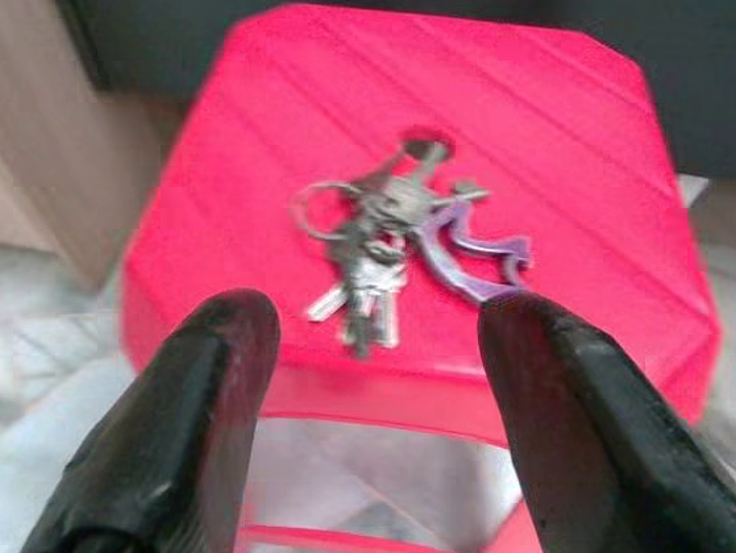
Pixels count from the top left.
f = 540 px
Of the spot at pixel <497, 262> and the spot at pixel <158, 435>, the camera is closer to the spot at pixel <158, 435>.
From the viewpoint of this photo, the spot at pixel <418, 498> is 60 cm away.
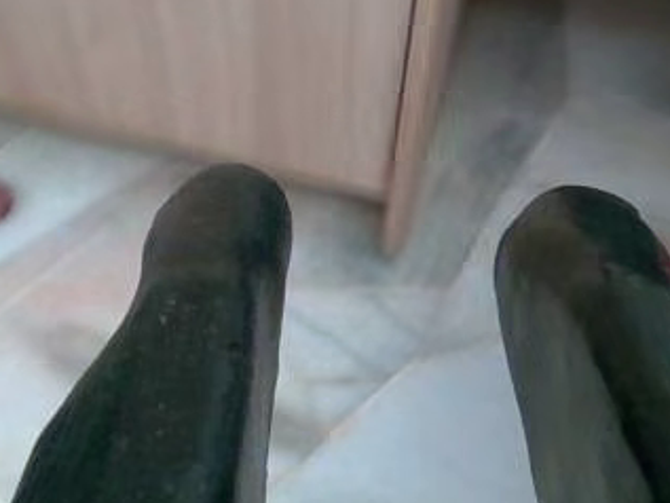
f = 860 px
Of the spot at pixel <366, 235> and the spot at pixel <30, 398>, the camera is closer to the spot at pixel <30, 398>.
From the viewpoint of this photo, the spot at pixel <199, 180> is 10 cm away.
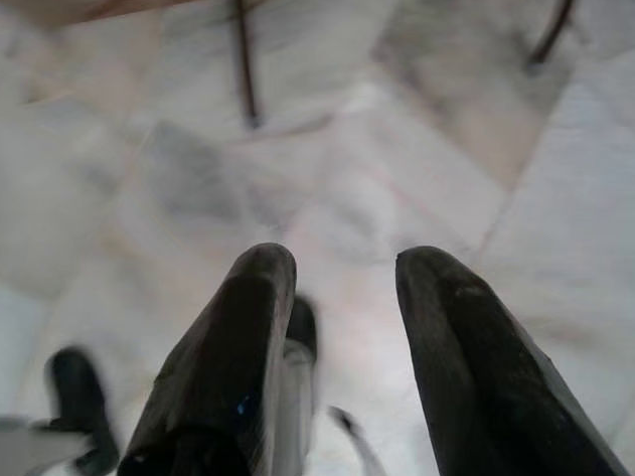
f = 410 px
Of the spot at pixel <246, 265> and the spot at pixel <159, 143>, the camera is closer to the spot at pixel <246, 265>.
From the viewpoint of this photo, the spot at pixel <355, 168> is 63 cm away.
